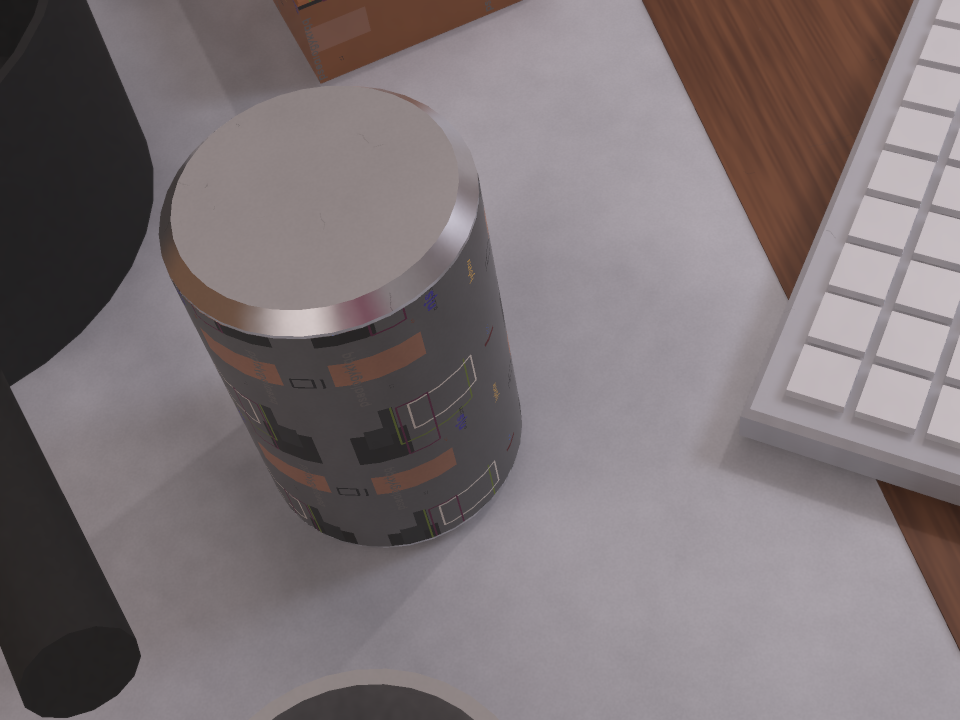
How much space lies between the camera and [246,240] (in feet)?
0.985

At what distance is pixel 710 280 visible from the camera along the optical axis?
0.415 m

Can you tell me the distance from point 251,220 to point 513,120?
17.7 centimetres

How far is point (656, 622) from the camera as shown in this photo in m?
0.355

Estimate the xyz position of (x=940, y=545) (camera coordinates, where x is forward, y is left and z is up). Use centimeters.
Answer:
(35.7, -12.1, -4.9)

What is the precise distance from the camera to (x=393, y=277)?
289 mm

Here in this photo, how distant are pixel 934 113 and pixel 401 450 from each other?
208 mm

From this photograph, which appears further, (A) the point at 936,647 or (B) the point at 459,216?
(A) the point at 936,647

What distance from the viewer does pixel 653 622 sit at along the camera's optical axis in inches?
14.00

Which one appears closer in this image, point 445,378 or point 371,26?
point 445,378

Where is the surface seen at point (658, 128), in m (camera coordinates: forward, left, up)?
(0.452, -0.059, 0.077)

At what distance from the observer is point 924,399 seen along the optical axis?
1.189 feet

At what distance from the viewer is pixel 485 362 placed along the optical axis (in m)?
0.334

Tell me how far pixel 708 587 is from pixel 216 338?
0.147 m

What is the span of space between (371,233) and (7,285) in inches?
6.00

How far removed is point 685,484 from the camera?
0.377m

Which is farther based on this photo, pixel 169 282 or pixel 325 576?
pixel 169 282
